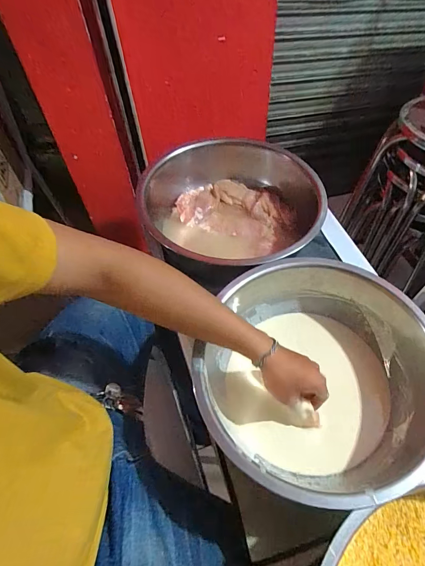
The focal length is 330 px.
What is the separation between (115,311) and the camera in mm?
645

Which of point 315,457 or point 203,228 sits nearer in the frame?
point 315,457

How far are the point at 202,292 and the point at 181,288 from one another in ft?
0.097

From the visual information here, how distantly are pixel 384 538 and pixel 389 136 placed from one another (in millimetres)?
831

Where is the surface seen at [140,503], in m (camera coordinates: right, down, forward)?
(-0.091, 0.295, 0.451)

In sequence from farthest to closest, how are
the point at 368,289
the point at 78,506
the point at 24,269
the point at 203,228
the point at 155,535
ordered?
the point at 203,228
the point at 368,289
the point at 155,535
the point at 78,506
the point at 24,269

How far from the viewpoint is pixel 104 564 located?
37.6 centimetres

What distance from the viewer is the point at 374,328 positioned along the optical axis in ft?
1.842

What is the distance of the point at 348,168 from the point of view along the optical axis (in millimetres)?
1532

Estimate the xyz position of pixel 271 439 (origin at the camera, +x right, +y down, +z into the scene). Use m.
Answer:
(0.095, 0.246, 0.499)

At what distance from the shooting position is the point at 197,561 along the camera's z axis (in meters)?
0.425

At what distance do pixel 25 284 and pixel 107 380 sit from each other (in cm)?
28.4

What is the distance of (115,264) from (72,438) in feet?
0.657

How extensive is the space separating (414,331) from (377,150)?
55.9 centimetres

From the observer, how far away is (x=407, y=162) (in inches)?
30.51

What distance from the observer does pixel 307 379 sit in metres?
0.436

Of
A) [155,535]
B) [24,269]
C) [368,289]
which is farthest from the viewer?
[368,289]

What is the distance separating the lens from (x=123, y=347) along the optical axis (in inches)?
24.39

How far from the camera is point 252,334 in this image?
436 millimetres

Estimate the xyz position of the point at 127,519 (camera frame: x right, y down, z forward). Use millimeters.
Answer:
(-102, 299, 428)

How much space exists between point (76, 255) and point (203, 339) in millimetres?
180

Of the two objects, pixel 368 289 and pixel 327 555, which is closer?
pixel 327 555
